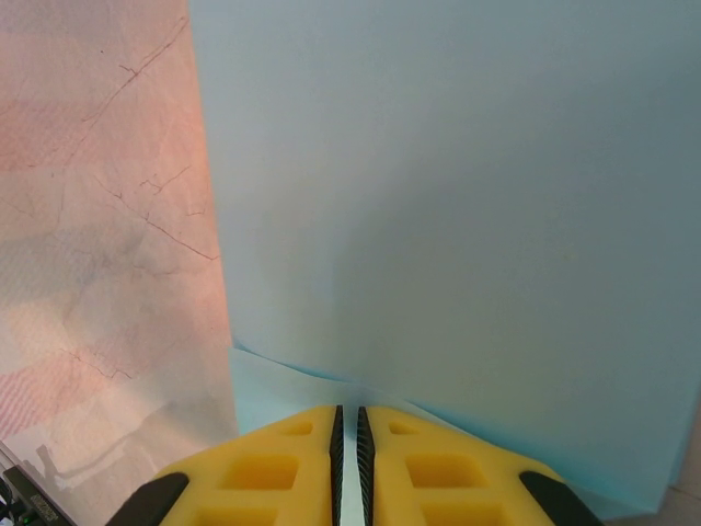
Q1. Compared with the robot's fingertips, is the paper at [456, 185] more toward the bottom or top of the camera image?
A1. top

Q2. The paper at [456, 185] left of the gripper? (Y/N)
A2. N

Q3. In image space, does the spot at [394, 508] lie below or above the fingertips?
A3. below

